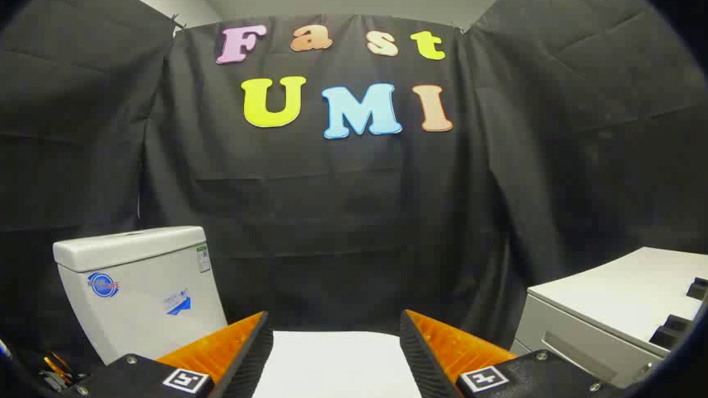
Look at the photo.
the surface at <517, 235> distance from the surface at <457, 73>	112.2 centimeters.
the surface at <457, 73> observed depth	137.8 centimeters.
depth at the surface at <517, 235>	91.4 centimeters.
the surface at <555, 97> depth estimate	78.5 centimeters.
